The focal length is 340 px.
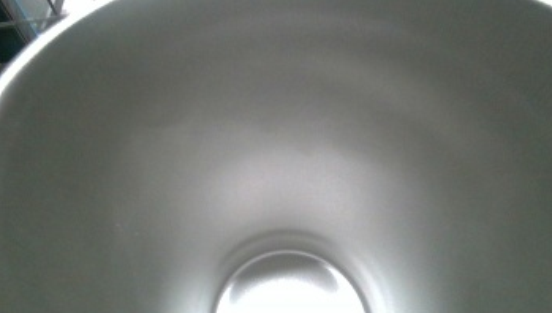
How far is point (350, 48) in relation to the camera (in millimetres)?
83

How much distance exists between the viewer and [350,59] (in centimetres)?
8.5

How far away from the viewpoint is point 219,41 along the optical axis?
7.8 centimetres

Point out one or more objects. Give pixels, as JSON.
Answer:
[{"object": "cup", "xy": [158, 155]}]

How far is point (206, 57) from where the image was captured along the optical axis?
77 millimetres

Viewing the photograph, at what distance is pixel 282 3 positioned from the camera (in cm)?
7.0

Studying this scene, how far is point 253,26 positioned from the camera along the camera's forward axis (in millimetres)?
79

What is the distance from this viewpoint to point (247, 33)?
3.16 inches
